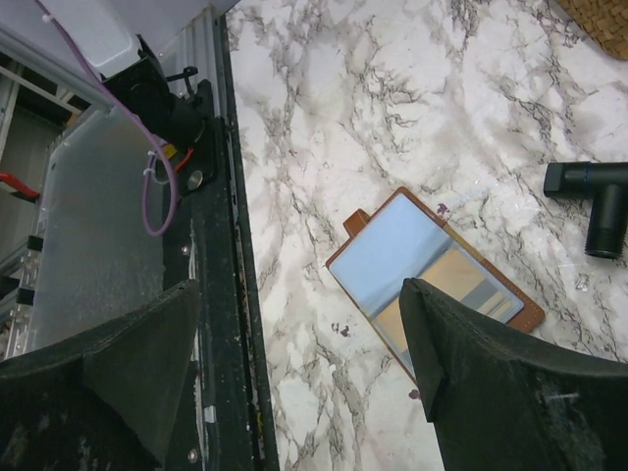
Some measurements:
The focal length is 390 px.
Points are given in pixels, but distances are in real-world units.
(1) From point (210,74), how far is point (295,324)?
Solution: ~45.3 cm
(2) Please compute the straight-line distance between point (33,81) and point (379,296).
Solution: My estimate is 291.1 cm.
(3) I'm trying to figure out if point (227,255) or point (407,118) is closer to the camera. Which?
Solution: That's point (407,118).
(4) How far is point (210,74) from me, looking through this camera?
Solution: I'd estimate 61.9 cm.
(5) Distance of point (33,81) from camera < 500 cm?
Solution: yes
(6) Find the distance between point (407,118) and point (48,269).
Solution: I get 72.4 cm.
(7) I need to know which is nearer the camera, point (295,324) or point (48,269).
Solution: Point (295,324) is the nearer one.
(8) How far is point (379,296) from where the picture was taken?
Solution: It's about 32.1 cm away.
